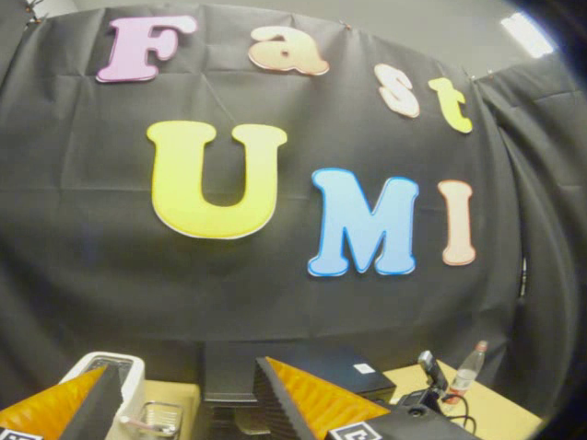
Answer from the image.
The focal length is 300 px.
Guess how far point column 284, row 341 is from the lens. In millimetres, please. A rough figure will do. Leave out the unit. 747
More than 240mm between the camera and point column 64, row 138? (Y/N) Y
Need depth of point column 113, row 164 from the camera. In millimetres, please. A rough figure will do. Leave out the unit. 629
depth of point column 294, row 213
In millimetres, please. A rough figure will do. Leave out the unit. 768
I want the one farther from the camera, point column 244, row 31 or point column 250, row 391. point column 244, row 31
